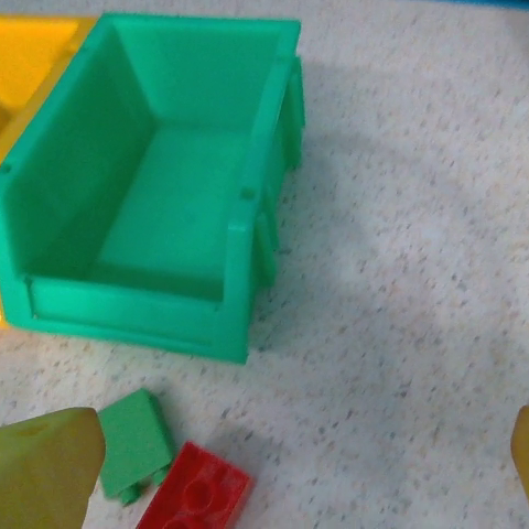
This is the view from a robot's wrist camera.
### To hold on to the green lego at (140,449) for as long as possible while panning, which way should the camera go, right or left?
left

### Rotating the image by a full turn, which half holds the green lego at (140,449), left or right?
left

